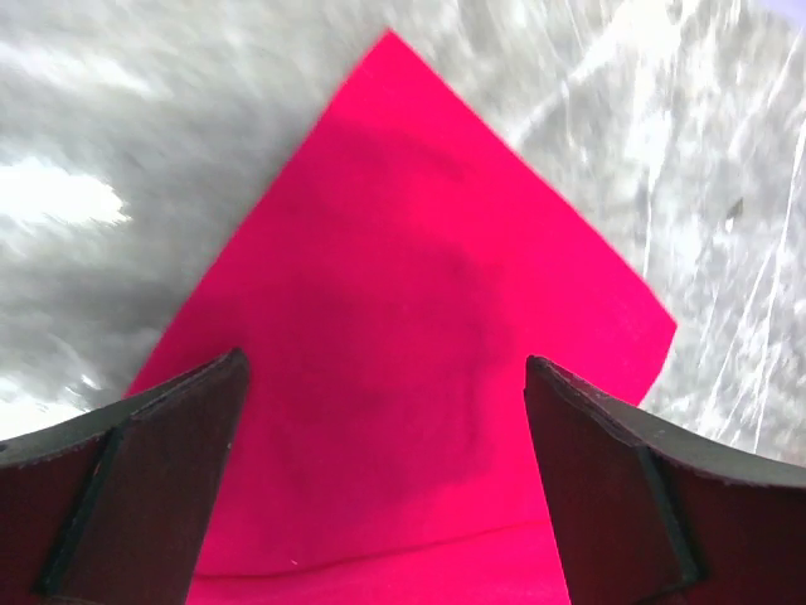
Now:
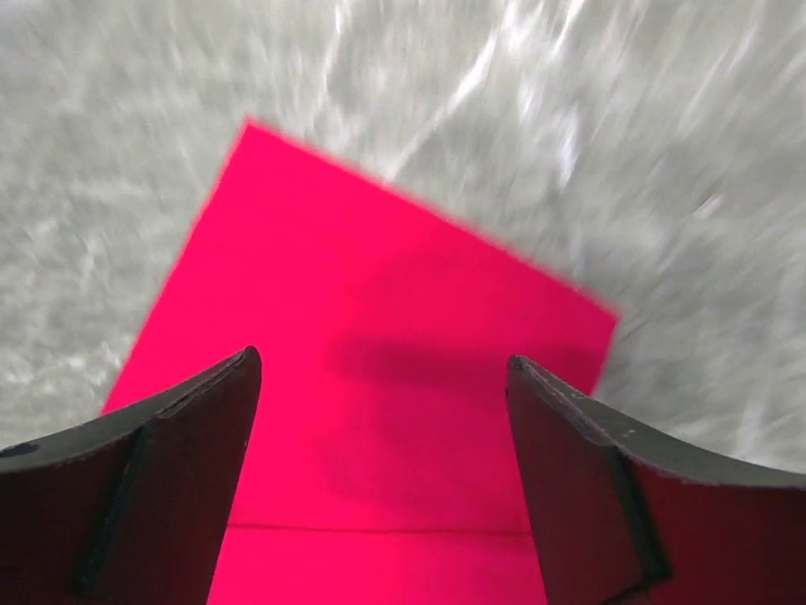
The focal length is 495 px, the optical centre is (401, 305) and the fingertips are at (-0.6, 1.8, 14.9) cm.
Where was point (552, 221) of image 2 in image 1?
[636, 220]
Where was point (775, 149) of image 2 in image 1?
[773, 178]
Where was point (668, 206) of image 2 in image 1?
[709, 216]
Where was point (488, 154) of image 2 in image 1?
[601, 139]
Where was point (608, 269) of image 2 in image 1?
[663, 271]
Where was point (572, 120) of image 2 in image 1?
[667, 122]
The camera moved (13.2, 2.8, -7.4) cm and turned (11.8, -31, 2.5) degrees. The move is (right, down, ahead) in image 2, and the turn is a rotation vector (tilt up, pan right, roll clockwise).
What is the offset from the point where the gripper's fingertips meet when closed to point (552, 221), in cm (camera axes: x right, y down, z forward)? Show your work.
Same point in image 1: (636, 220)
Lens distortion: small
With the camera's turn undone = (636, 220) rotated by (-11.8, 31, -2.5) degrees = (1125, 281)
Disparity in x = 1125 − 552 = 573 px
Pixels from centre = 1125 − 401 = 724 px
Depth = (focal length × move right − pixels from centre × move ahead) ÷ disparity = (495 × 13.2 − 724 × (-7.4)) ÷ 573 = (6534 − (-5357.6)) ÷ 573 = 11891.6 ÷ 573 = 20.8 cm
Right of the camera = (x − centre x) × depth ÷ focal length = (552 − 401) × 20.8 ÷ 495 = 6.3 cm
Down from the camera = (y − centre y) × depth ÷ focal length = (221 − 305) × 20.8 ÷ 495 = -3.5 cm
Offset = (right, down, depth) − fingertips = (6.3, -3.5, 20.8) − (-0.6, 1.8, 14.9) = (6.9, -5.3, 5.9) cm
Would closing now pinch that exact spot? no
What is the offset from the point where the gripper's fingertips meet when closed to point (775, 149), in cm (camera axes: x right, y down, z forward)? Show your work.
Same point in image 1: (773, 178)
Lens distortion: small
With the camera's turn undone = (773, 178) rotated by (-11.8, 31, -2.5) degrees = (1532, 169)
Disparity in x = 1532 − 775 = 757 px
Pixels from centre = 1532 − 401 = 1131 px
Depth = (focal length × move right − pixels from centre × move ahead) ÷ disparity = (495 × 13.2 − 1131 × (-7.4)) ÷ 757 = (6534 − (-8369.4)) ÷ 757 = 14903.4 ÷ 757 = 19.7 cm
Right of the camera ≈ 15.1 cm
Down from the camera ≈ -6.3 cm
Offset = (right, down, depth) − fingertips = (15.1, -6.3, 19.7) − (-0.6, 1.8, 14.9) = (15.7, -8.1, 4.8) cm
Would closing now pinch that exact spot? no
